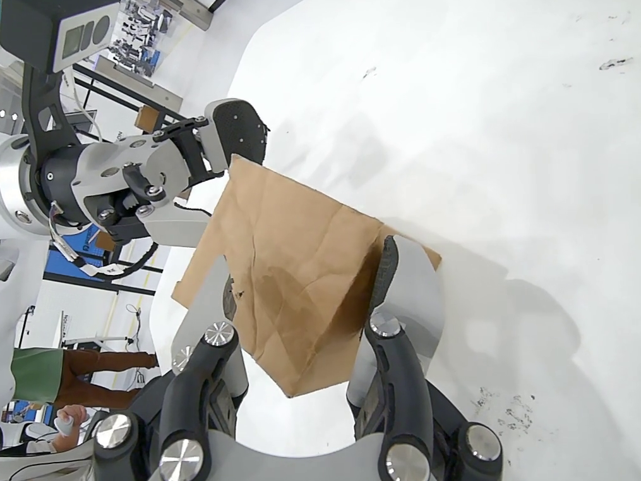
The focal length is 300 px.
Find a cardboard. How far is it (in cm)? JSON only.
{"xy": [304, 256], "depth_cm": 12.8}
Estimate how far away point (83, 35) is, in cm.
15.6
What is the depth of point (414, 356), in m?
0.081
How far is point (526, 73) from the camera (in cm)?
15.3
